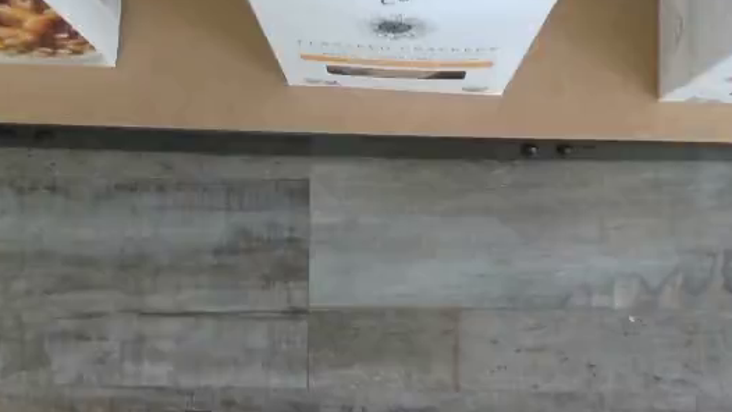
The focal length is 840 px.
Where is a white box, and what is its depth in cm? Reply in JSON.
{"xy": [448, 31], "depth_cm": 35.6}
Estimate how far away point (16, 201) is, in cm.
55.0
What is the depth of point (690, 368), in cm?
53.4
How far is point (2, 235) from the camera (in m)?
0.551
